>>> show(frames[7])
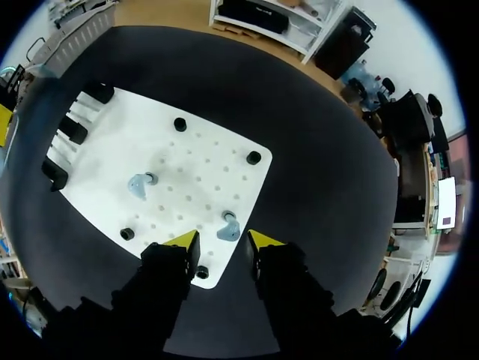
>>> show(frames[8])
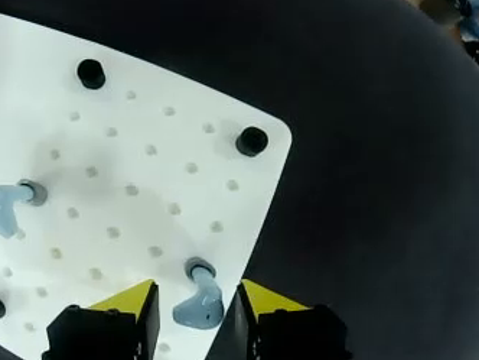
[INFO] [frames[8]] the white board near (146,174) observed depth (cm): 13.0
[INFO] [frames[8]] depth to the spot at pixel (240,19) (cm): 16.0
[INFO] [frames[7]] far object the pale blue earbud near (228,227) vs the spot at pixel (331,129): spot at pixel (331,129)
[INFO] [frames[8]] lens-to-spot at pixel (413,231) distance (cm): 17.1
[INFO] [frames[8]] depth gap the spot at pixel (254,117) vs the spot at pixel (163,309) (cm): 2.3
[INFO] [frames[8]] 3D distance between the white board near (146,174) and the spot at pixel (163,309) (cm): 6.1
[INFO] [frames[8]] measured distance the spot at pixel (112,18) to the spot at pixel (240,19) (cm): 7.3
